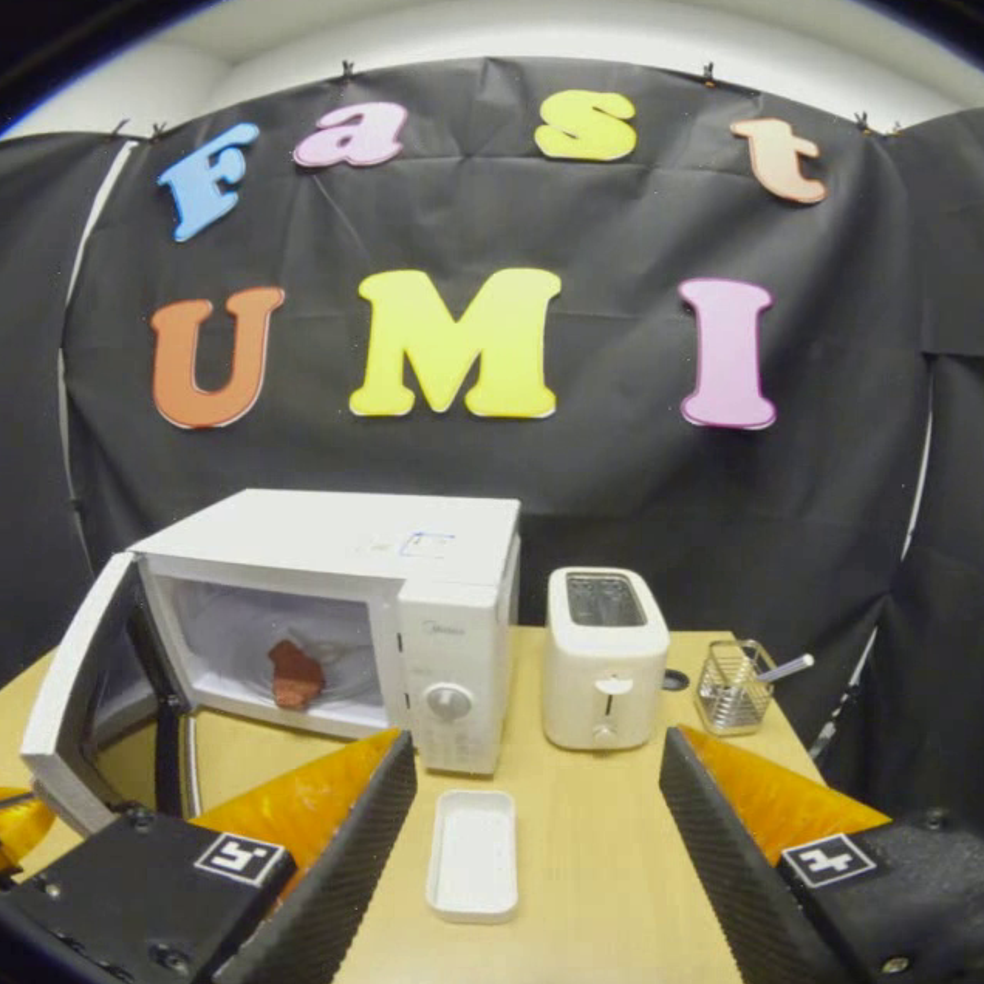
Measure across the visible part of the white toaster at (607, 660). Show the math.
True span ≈ 12.8 cm
Endpoints: (544, 656), (666, 665)
Span in the image = sqrt((666 - 544)^2 + (665 - 656)^2) = 122 px
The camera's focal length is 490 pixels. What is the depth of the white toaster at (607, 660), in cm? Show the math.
Depth = focal length * true span / span in the image = 490 * 12.8 / 122 = 51.4 cm
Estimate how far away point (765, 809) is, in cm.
8.9
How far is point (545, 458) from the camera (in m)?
0.840
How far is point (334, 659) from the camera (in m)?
0.574
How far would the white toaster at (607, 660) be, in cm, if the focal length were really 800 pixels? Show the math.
Depth = focal length * true span / span in the image = 800 * 12.8 / 122 = 83.9 cm
